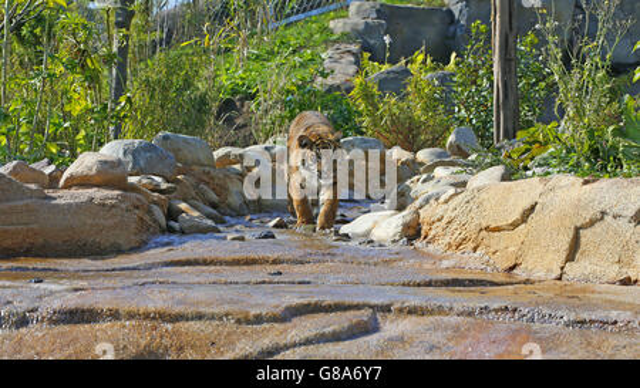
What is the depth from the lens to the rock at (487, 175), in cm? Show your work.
Edges: (466, 184), (510, 172)
Actual size parallel to the image plane ≈ 40.0 cm
Size in the image = √((510 − 466)² + (184 − 172)²) = 46 px
Focal length ≈ 1480 px
Distance from the camera = focal length × actual size / size in the image = 1480 × 40.0 / 46 = 1287.0 cm
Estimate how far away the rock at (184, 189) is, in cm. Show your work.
Edges: (171, 196), (200, 196)
Actual size parallel to the image plane ≈ 31.6 cm
Size in the image = 200 − 171 = 29 px
Distance from the camera = focal length × actual size / size in the image = 1480 × 31.6 / 29 = 1612.7 cm
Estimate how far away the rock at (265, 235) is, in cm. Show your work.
Edges: (253, 235), (275, 235)
Actual size parallel to the image plane ≈ 19.6 cm
Size in the image = 275 − 253 = 22 px
Distance from the camera = focal length × actual size / size in the image = 1480 × 19.6 / 22 = 1318.5 cm
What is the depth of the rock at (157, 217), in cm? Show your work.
Edges: (153, 204), (165, 231)
Actual size parallel to the image plane ≈ 26.4 cm
Size in the image = √((165 − 153)² + (231 − 204)²) = 30 px
Distance from the camera = focal length × actual size / size in the image = 1480 × 26.4 / 30 = 1302.4 cm
